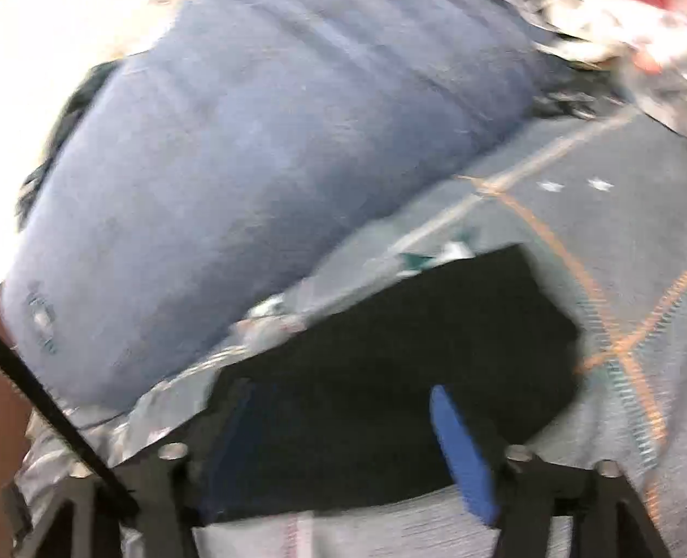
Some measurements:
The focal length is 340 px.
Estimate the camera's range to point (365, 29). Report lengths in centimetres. 31.9 cm
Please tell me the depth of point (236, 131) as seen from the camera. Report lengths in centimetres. 37.1 cm
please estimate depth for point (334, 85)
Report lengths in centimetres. 34.5 cm
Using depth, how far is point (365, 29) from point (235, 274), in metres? 0.363 m
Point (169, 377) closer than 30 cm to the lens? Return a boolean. False
